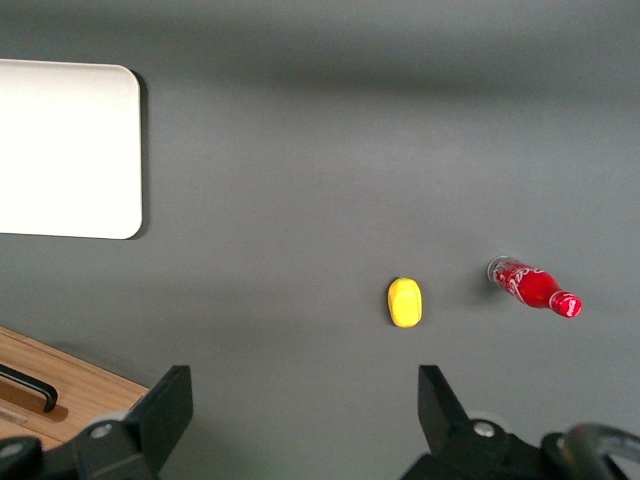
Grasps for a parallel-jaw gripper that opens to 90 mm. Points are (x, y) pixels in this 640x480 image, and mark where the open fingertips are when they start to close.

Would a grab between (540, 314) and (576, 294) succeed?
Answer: Yes

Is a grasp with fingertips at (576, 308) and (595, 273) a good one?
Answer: No

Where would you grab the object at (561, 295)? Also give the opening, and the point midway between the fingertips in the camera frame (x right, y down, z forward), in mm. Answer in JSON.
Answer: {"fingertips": [[541, 314], [561, 280]], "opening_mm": 48, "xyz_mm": [277, 70, 468]}

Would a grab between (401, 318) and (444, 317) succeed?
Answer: No

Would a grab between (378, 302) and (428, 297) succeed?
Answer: Yes

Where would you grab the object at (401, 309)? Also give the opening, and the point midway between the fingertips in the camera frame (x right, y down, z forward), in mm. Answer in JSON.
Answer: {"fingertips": [[381, 300], [424, 299]], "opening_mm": 69, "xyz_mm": [125, 95, 616]}

